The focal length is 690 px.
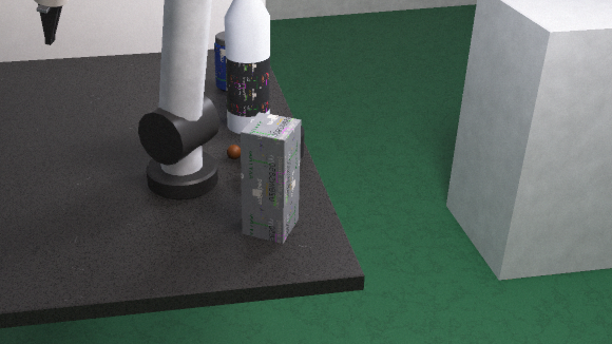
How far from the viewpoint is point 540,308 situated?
7.442ft

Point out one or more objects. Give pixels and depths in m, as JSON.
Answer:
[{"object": "bottle", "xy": [247, 56], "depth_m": 1.309}, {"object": "box", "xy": [270, 176], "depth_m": 1.032}]

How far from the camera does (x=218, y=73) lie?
155.3cm

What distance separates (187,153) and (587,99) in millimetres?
1382

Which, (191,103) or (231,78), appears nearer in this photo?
(191,103)

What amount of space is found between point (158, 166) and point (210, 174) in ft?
0.32

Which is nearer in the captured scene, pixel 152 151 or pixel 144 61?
pixel 152 151

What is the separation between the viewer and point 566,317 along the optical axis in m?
2.24

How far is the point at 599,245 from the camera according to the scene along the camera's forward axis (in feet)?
7.83

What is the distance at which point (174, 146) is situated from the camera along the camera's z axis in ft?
3.70

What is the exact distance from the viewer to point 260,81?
134.6 cm

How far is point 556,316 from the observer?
224.2cm

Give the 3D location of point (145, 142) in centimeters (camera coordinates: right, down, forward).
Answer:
(-27.3, -4.9, 116.1)

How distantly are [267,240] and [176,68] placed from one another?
1.005 feet

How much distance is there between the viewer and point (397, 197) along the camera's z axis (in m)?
2.79

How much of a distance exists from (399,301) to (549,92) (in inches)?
31.07

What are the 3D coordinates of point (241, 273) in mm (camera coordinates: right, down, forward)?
(-96, 150, 1022)

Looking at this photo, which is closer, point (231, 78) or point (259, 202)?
point (259, 202)
